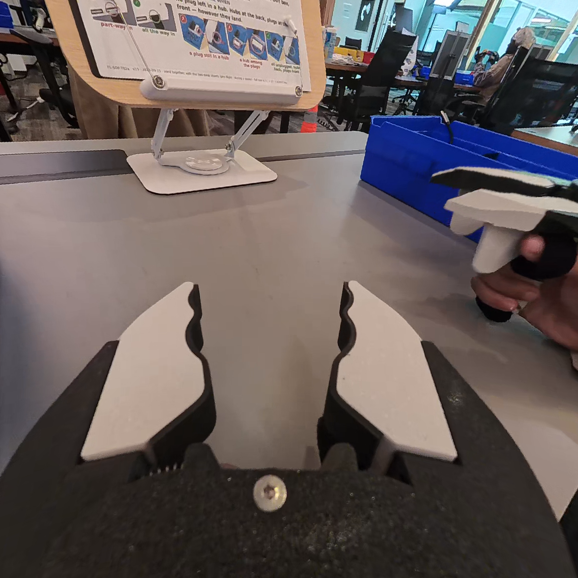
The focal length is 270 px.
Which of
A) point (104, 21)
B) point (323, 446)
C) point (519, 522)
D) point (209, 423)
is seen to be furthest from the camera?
point (104, 21)

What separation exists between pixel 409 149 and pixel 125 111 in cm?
131.5

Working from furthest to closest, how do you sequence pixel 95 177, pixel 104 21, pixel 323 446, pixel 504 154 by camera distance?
1. pixel 504 154
2. pixel 95 177
3. pixel 104 21
4. pixel 323 446

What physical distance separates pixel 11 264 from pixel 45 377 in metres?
0.146

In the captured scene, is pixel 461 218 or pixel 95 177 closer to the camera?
pixel 461 218

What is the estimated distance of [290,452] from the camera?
16.7cm

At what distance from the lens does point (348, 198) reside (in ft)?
1.586

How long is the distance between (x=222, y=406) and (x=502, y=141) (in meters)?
0.652

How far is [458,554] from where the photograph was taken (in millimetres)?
42

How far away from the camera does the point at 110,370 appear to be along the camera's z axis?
7.4 cm

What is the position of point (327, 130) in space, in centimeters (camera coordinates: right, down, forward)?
(46.9, -200.6, 366.0)

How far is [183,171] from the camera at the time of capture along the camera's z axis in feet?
1.506

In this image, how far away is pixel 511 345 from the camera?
0.890 feet

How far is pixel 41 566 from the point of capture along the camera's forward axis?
1.44 inches

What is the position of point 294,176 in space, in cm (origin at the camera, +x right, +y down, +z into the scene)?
(0.6, -20.8, 52.6)

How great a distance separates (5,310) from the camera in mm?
208

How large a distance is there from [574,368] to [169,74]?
50.6 cm

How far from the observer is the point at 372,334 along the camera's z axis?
0.093 metres

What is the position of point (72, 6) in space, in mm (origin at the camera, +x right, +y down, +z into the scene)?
(-205, -264, 261)

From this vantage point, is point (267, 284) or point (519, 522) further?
point (267, 284)

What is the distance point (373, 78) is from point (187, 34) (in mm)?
2978

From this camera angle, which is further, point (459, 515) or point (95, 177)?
point (95, 177)

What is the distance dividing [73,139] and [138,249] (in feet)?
10.229
